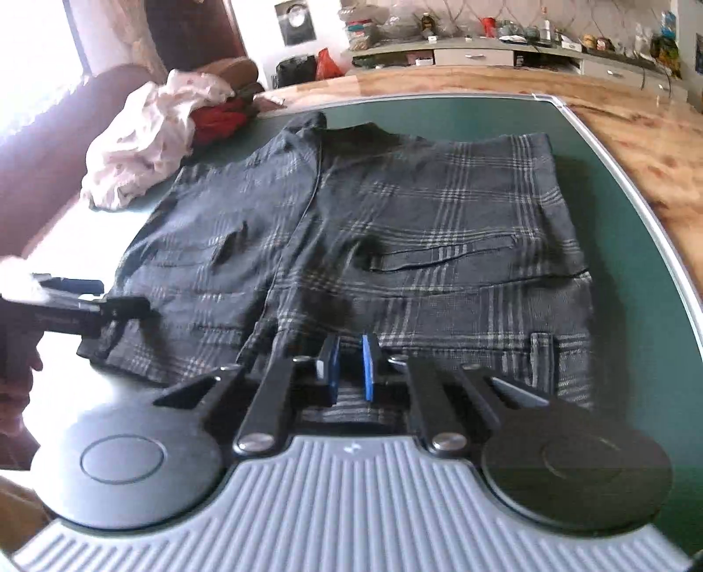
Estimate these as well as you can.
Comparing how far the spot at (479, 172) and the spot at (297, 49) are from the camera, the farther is the spot at (297, 49).
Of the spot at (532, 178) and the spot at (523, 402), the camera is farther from the spot at (532, 178).
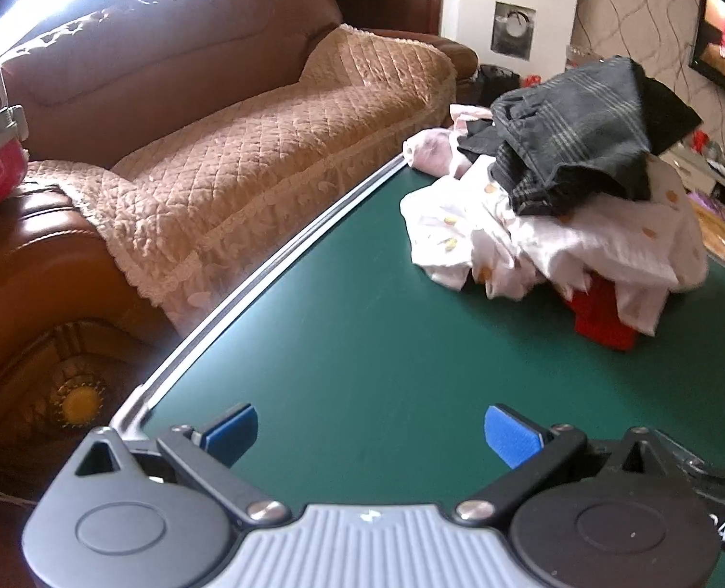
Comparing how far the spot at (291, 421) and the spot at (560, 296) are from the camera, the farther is the spot at (560, 296).
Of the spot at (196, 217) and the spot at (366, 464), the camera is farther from the spot at (196, 217).
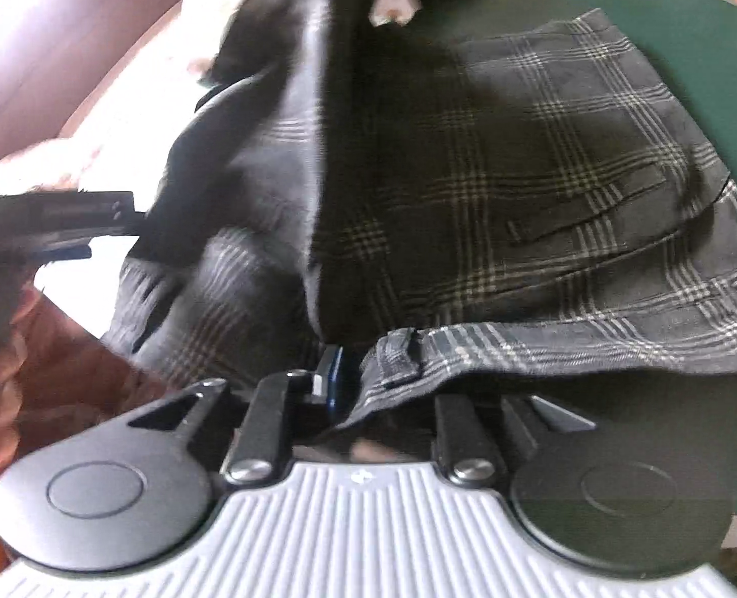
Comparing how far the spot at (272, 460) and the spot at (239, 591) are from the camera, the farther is the spot at (272, 460).
